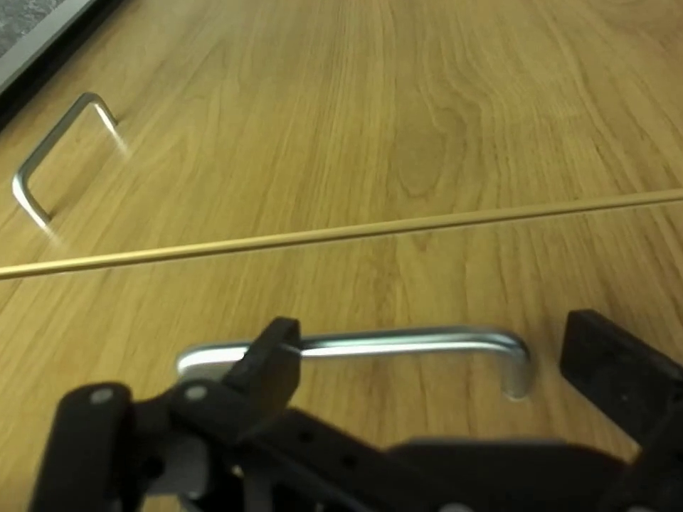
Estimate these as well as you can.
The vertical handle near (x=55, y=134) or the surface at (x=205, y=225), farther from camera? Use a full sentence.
Given the vertical handle near (x=55, y=134) and the surface at (x=205, y=225), the farther one from the lens is the vertical handle near (x=55, y=134).
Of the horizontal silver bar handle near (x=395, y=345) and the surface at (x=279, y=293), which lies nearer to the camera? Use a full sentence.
Between the surface at (x=279, y=293) and the horizontal silver bar handle near (x=395, y=345), the nearer to the camera turns out to be the horizontal silver bar handle near (x=395, y=345).
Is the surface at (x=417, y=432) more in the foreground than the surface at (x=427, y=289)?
yes
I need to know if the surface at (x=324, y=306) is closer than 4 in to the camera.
no
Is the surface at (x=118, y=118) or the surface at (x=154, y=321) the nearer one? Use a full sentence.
The nearer to the camera, of the surface at (x=118, y=118) and the surface at (x=154, y=321), is the surface at (x=154, y=321).
